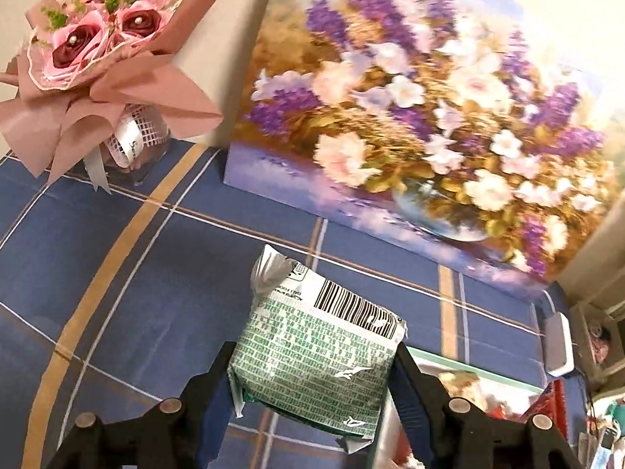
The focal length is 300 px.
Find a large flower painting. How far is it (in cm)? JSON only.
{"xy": [406, 109], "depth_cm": 30.6}
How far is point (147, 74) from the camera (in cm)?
22.1
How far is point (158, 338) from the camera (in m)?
0.28
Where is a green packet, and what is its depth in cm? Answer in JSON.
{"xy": [313, 353], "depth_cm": 10.2}
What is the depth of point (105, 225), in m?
0.32
